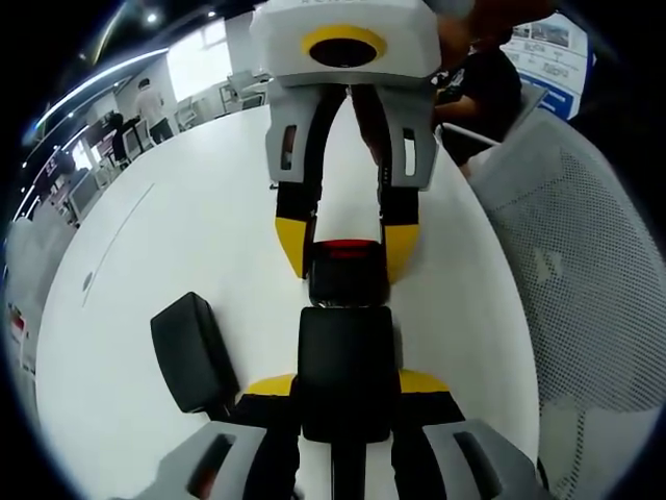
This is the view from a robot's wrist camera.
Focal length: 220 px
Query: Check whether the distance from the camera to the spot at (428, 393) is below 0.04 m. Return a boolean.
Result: False
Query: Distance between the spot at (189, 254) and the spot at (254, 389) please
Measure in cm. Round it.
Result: roughly 16 cm
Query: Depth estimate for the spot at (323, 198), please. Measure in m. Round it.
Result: It's roughly 0.21 m from the lens.
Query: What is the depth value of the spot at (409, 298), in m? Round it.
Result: It's 0.15 m away.
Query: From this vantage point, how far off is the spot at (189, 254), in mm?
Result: Estimated at 181 mm.
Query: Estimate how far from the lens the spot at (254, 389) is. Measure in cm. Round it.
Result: Approximately 8 cm.
